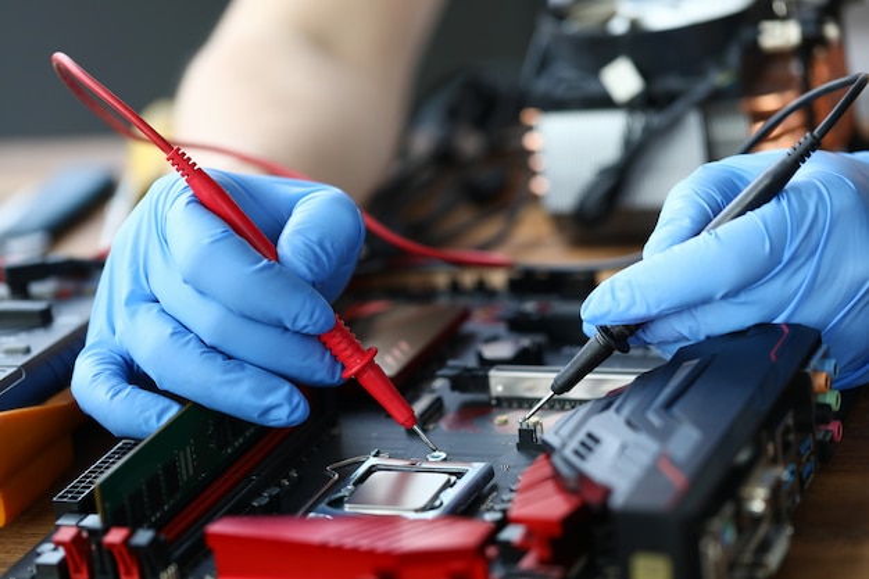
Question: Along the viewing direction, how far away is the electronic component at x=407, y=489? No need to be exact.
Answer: 54cm or so.

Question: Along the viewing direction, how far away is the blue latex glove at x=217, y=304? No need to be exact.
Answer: 58cm or so.

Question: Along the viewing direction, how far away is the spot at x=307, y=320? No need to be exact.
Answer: 57cm or so.

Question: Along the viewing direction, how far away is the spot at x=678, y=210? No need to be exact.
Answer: 59cm or so.

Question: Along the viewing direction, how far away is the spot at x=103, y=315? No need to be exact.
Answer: 62cm or so.

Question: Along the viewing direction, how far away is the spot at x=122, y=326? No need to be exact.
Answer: 60cm or so.

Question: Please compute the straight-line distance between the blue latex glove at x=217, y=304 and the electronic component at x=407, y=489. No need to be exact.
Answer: Best guess: 10cm.

